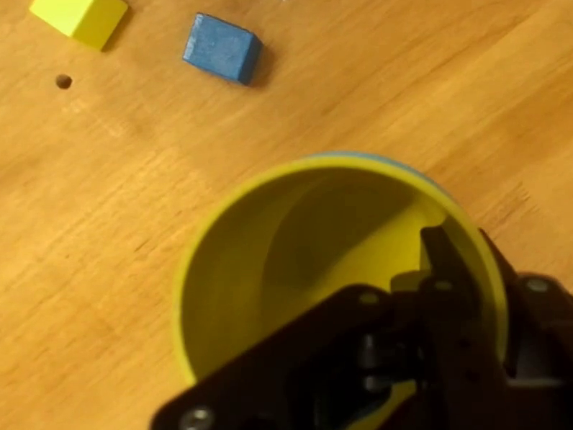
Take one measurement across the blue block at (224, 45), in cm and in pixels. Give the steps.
True span: about 2.9 cm
Edge pixels: (214, 73), (232, 24)
Span in pixels = sqrt((232 - 214)^2 + (73 - 24)^2) = 52 px
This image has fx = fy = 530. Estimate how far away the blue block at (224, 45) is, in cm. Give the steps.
Depth = focal length * true span / span in pixels = 530 * 2.9 / 52 = 29.6 cm
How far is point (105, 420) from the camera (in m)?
0.346
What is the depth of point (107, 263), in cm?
33.7
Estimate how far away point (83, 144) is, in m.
0.330
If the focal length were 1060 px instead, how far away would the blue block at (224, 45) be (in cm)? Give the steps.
Depth = focal length * true span / span in pixels = 1060 * 2.9 / 52 = 59.1 cm
